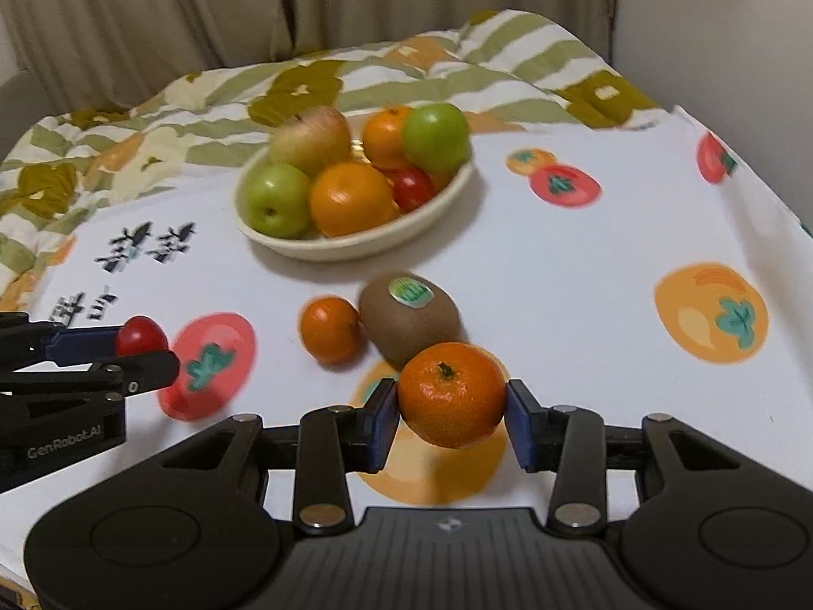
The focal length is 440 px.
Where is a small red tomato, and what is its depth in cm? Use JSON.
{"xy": [139, 336], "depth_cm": 17.2}
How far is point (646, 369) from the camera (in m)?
0.228
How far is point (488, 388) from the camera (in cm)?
12.8
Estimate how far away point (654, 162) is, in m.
0.366
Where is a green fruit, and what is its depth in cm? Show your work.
Location: (436, 131)
Edge pixels: (401, 143), (469, 134)
Size in pixels = sqrt((469 - 401)**2 + (143 - 134)**2) = 69 px
Real size ~ 5.0 cm
Distance from the camera = focal length * real size / size in pixels = 440 * 5.0 / 69 = 31.9 cm
